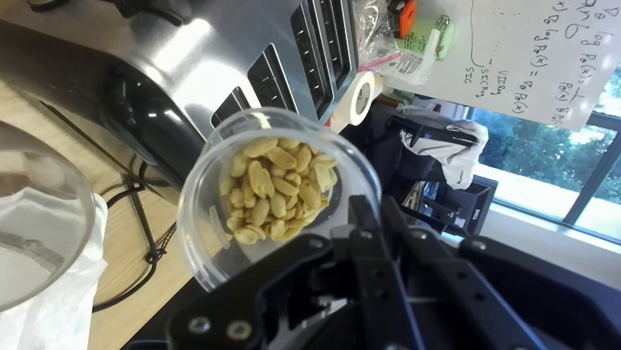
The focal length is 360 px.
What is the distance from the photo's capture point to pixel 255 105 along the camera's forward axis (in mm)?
304

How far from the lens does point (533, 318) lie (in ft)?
0.34

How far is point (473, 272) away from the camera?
98 millimetres

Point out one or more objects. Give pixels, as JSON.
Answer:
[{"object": "clear bowl", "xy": [204, 209]}, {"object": "black cord", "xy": [154, 254]}]

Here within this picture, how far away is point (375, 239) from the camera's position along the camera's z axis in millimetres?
124

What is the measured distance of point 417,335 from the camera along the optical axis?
73mm

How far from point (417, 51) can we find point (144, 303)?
86.2cm

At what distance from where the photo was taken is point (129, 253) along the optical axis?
0.48 meters

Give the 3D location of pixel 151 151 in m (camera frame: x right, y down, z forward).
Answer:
(-0.116, -0.018, 0.261)

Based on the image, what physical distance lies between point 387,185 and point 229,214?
138.64 inches

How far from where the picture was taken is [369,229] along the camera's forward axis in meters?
0.13

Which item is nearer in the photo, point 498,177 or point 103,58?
point 103,58

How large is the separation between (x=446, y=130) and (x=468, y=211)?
115.8 centimetres

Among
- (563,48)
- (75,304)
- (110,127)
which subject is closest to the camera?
(110,127)

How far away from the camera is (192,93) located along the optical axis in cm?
24.2

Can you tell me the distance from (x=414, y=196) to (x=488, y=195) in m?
0.83

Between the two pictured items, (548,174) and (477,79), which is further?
(548,174)

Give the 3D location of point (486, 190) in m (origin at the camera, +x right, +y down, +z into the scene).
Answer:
(1.870, 0.152, 3.771)
